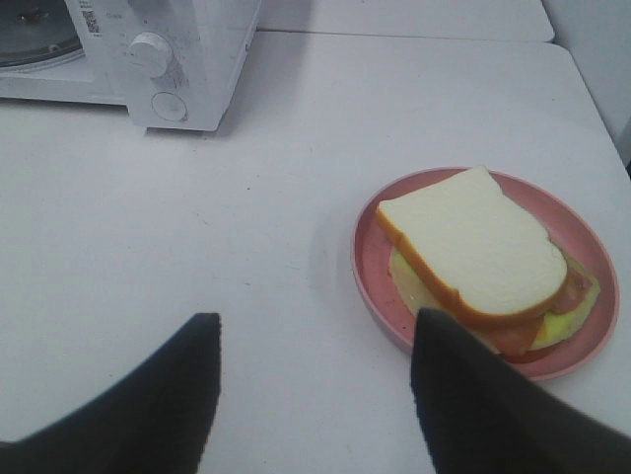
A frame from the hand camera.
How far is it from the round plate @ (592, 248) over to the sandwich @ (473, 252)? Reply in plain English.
From the round plate @ (592, 248) to the sandwich @ (473, 252) it is 4.7 inches.

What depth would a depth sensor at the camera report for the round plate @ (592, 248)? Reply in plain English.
The camera is separated from the round plate @ (592, 248) by 16.1 inches.

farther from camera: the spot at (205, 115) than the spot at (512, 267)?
yes

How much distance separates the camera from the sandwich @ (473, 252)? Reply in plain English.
Seen from the camera, the sandwich @ (473, 252) lies at a depth of 14.3 inches.

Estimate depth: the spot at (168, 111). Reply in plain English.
The spot at (168, 111) has a depth from the camera of 20.2 inches.

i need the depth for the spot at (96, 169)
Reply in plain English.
In camera coordinates, the spot at (96, 169) has a depth of 20.1 inches.

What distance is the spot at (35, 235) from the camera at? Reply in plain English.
The spot at (35, 235) has a depth from the camera of 17.8 inches.

